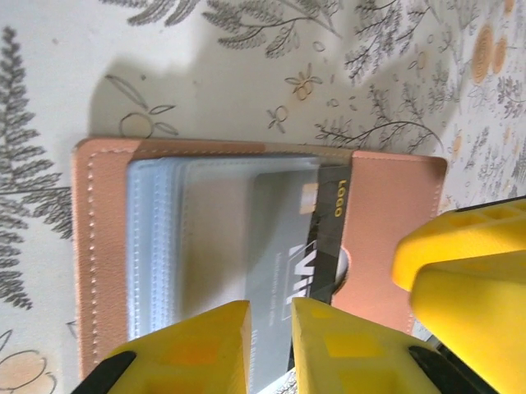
Where's the salmon pocket seen at (386,205) relative to you, gripper frame, all three ways?
Answer:
2.2 inches right, 0.0 inches up, 2.7 inches forward
Distance of the dark credit card seen at (325,246) from the gripper fingertips?
Answer:
~1.7 inches
